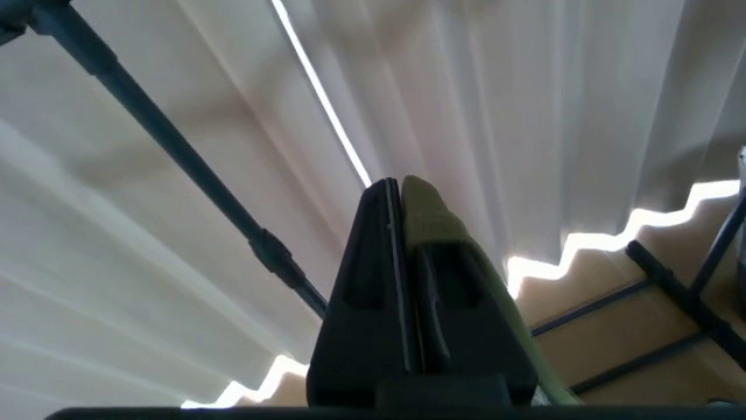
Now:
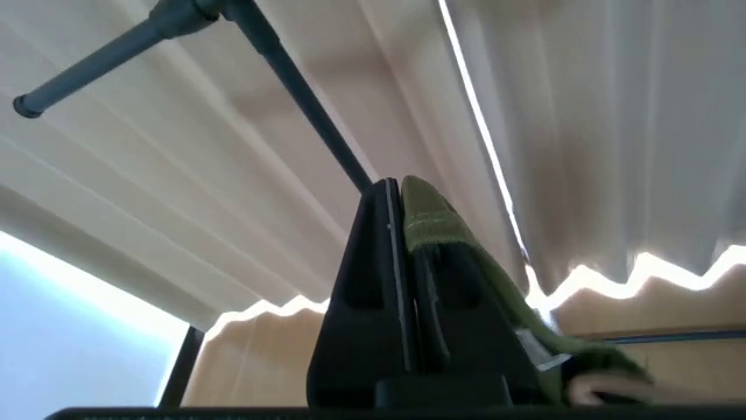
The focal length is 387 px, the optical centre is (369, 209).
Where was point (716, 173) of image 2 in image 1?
[548, 173]
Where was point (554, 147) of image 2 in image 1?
[422, 172]
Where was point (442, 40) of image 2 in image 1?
[300, 76]
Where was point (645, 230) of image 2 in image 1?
[509, 236]
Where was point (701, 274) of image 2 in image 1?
[557, 264]
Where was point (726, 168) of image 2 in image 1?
[554, 168]
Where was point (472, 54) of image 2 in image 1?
[334, 89]
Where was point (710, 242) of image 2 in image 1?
[556, 234]
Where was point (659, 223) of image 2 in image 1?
[518, 226]
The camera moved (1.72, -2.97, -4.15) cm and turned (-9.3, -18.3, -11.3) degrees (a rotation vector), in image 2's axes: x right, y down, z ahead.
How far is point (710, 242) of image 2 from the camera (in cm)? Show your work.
Same point in image 1: (556, 234)
Lens distortion: small
Corrected for the turn = (556, 234) rotated by (9.3, 18.3, 11.3) degrees = (736, 229)
Shift in x = 736 - 710 = 26 px
Pixels from centre = 736 - 369 = 367 px
Depth = (focal length * move right - pixels from centre * move ahead) / shift = (387 * 1.72 - 367 * (-4.15)) / 26 = (665.64 - (-1523.05)) / 26 = 2188.69 / 26 = 84.2 cm
